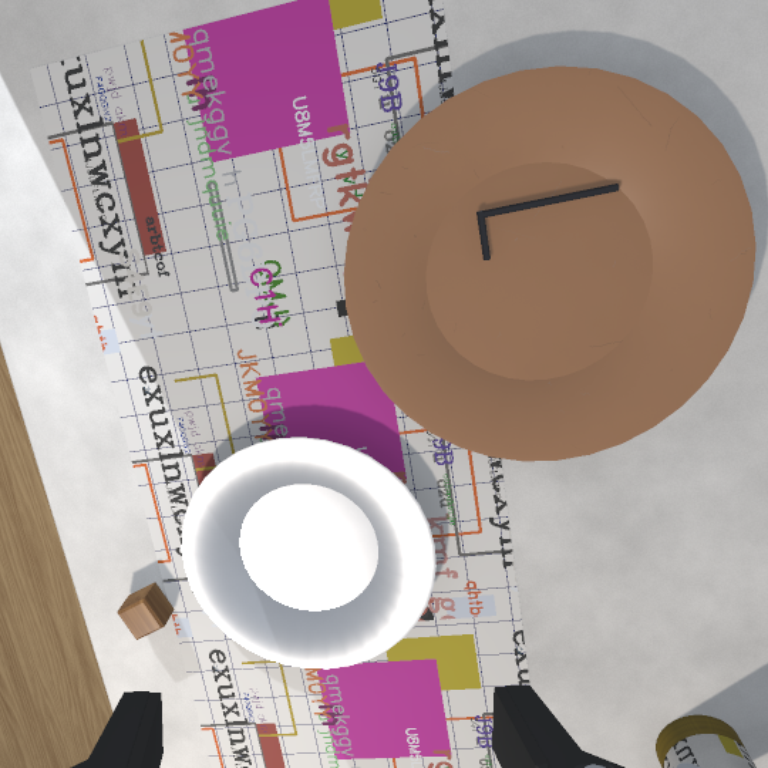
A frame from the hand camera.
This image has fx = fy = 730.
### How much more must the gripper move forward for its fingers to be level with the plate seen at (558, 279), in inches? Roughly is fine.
9 in.

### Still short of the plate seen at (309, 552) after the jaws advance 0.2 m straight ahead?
Yes.

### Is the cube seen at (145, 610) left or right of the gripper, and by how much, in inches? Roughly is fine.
Left: 4 in.

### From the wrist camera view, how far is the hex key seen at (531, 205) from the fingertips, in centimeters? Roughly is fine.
28 cm.

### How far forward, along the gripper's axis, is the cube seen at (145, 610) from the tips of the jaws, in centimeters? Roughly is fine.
28 cm.

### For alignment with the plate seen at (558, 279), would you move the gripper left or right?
Right.

